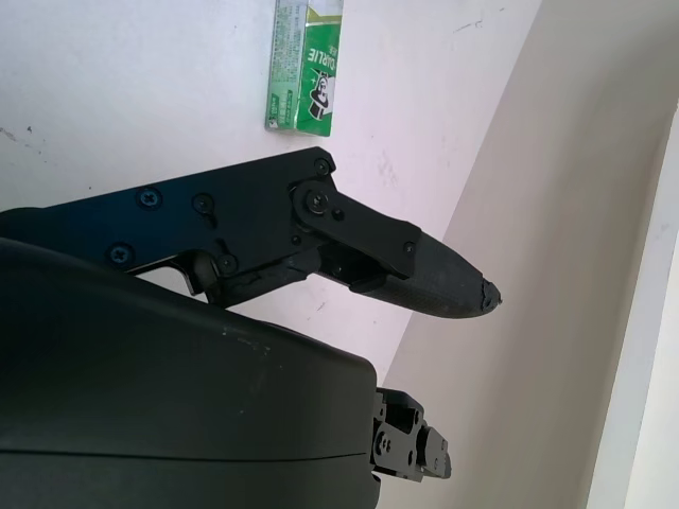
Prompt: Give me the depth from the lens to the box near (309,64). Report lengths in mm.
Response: 263 mm

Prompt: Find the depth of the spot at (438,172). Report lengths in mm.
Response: 530 mm

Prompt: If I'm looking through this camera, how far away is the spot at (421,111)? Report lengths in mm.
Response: 456 mm

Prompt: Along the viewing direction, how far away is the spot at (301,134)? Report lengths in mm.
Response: 306 mm

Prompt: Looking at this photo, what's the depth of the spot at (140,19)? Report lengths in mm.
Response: 197 mm

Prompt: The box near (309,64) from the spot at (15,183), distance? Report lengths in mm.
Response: 172 mm

